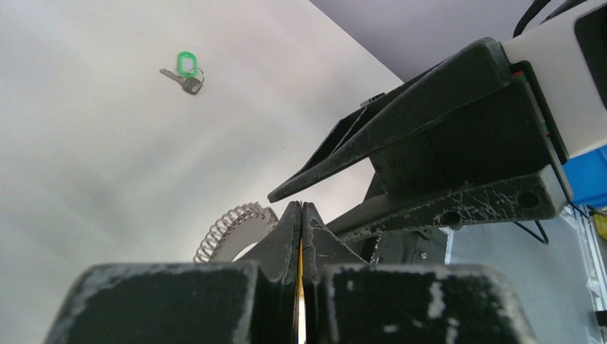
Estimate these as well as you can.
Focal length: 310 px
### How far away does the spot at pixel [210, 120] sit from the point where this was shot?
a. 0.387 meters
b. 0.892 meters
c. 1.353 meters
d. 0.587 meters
a. 0.387 meters

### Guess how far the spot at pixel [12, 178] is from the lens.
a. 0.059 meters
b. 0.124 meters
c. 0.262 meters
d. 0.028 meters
c. 0.262 meters

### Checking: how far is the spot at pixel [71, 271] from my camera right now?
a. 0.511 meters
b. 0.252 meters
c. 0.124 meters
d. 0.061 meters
b. 0.252 meters

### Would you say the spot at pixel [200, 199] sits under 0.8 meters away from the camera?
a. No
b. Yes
b. Yes

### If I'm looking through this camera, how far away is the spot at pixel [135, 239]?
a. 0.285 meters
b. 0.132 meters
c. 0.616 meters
a. 0.285 meters

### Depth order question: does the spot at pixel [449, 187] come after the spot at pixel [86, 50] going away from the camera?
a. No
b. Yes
a. No

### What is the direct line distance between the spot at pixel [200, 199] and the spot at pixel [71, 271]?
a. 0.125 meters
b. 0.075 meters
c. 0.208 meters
a. 0.125 meters

